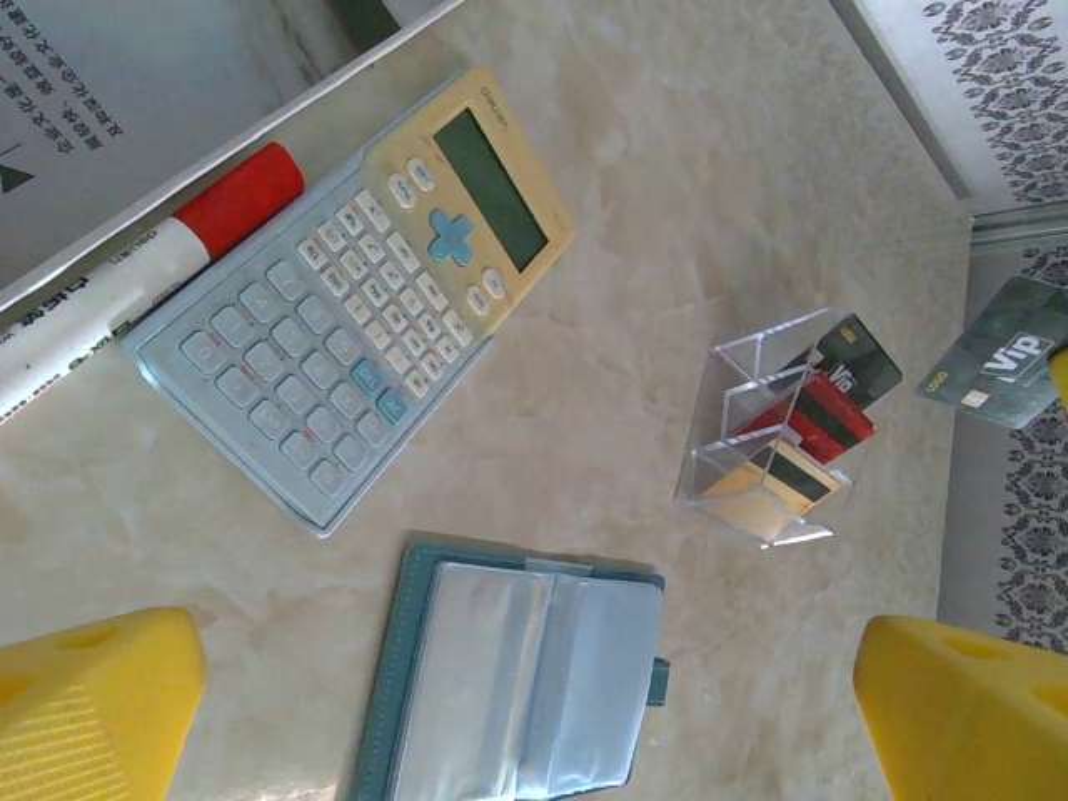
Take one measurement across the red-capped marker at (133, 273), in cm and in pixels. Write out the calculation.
Actual size ≈ 1.5 cm
Endpoints: (119, 254), (156, 303)
Size in pixels = sqrt((156 - 119)^2 + (303 - 254)^2) = 61 px
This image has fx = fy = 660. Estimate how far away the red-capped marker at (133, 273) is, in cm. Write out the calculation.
Depth = focal length * actual size / size in pixels = 660 * 1.5 / 61 = 16.2 cm
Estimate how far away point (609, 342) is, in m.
0.316
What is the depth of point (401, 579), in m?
0.236
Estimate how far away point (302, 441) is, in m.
0.196
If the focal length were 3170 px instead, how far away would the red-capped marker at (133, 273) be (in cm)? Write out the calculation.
Depth = focal length * actual size / size in pixels = 3170 * 1.5 / 61 = 78.0 cm
